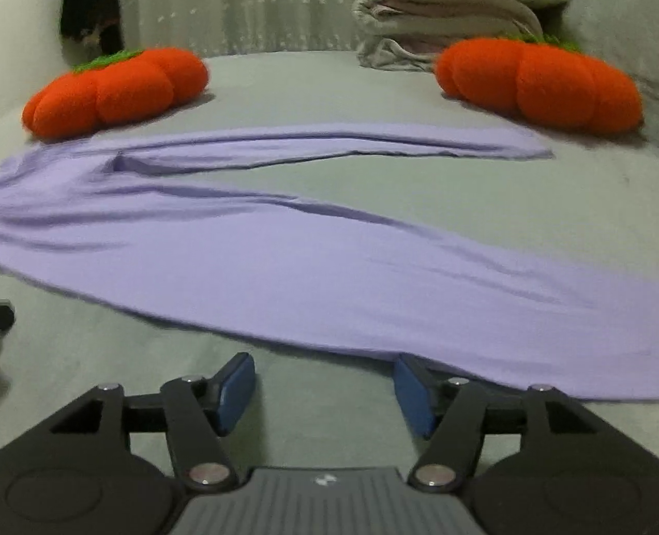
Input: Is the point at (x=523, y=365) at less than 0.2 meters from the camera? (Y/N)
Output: Y
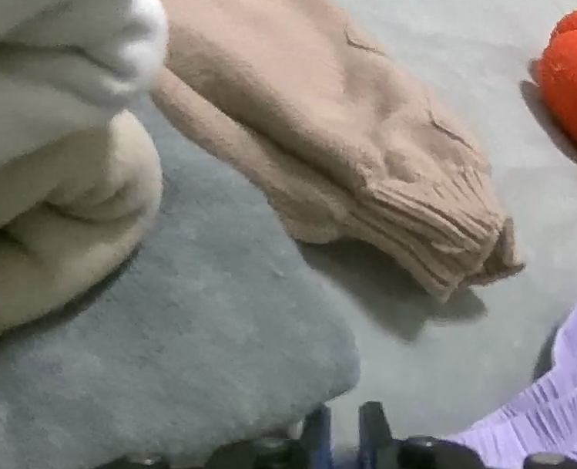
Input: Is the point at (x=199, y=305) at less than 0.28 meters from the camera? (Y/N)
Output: Y
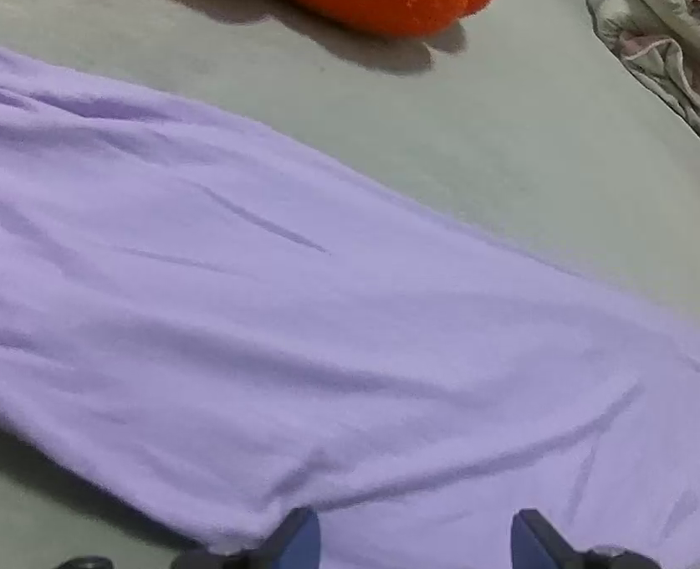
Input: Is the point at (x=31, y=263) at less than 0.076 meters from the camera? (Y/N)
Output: N
